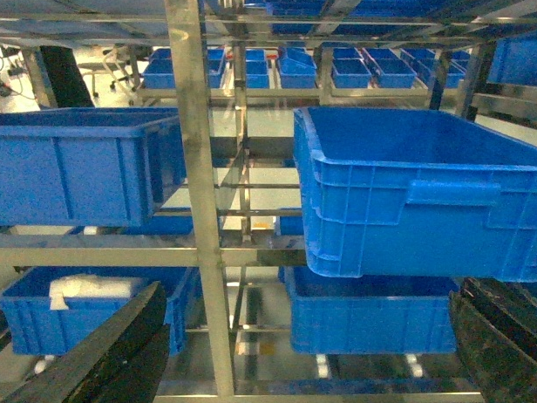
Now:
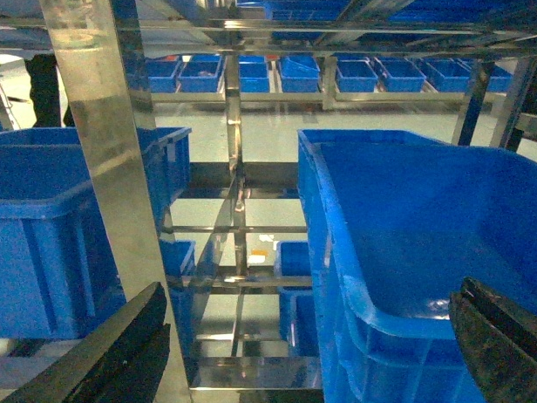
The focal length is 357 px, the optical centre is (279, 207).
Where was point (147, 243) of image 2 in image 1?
[202, 138]
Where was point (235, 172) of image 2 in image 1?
[242, 145]
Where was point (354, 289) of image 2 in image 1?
[316, 152]
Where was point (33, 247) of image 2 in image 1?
[120, 158]
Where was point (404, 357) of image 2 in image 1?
[340, 179]
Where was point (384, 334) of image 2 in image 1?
[330, 167]
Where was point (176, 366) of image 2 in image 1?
[213, 231]
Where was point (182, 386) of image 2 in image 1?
[215, 247]
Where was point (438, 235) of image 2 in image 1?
hidden
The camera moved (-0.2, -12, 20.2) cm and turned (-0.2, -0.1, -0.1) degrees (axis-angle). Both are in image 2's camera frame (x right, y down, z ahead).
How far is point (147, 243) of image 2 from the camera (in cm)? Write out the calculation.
In image 1: (202, 138)
Lens distortion: small
With the camera's turn undone = (202, 138) rotated by (0.2, 0.1, 0.1) degrees = (203, 137)
Shift in y = 137 - 243 = -106 px
Pixels from centre = 137 - 207 = -70 px
Depth = (focal length · move down - pixels from centre · move ahead) / shift = (357 · (-12) - (-70) · 20.2) / (-106) = (-4284 - (-1414)) / (-106) = -2870 / (-106) = 27.1 cm
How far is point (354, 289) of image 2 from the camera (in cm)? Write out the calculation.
In image 1: (316, 152)
Lens distortion: small
With the camera's turn undone = (316, 152) rotated by (0.2, 0.1, 0.1) degrees = (317, 151)
Shift in y = 151 - 289 = -138 px
Pixels from centre = 151 - 207 = -56 px
Depth = (focal length · move down - pixels from centre · move ahead) / shift = (357 · (-12) - (-56) · 20.2) / (-138) = (-4284 - (-1131.2)) / (-138) = -3152.8 / (-138) = 22.8 cm
